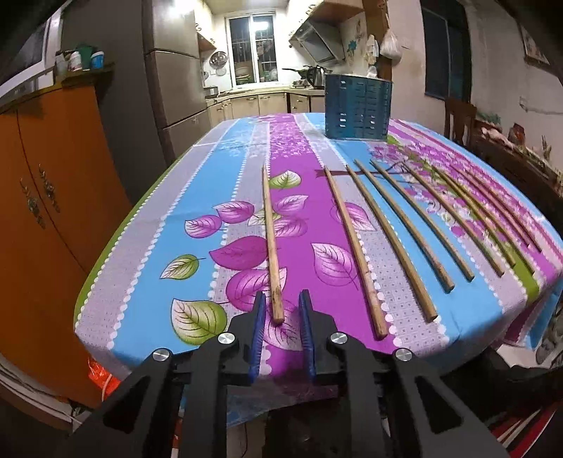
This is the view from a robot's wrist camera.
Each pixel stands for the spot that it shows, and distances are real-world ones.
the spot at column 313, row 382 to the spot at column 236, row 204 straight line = 20.1 centimeters
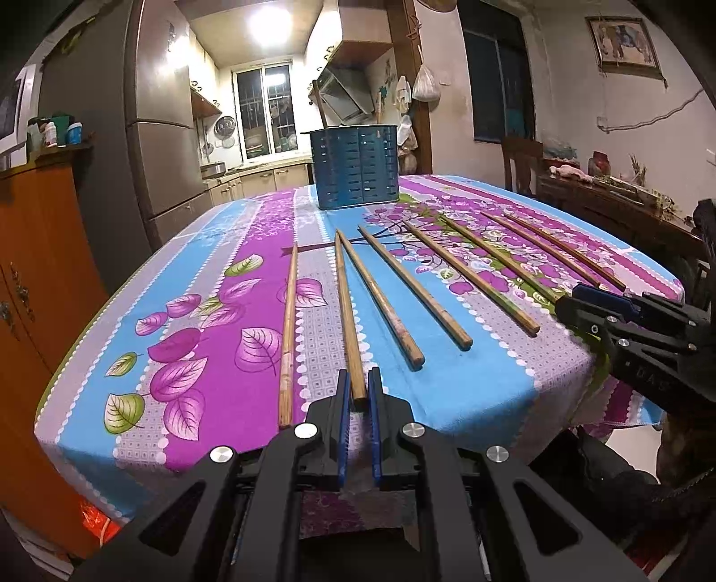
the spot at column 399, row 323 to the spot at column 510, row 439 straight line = 9.7 centimeters
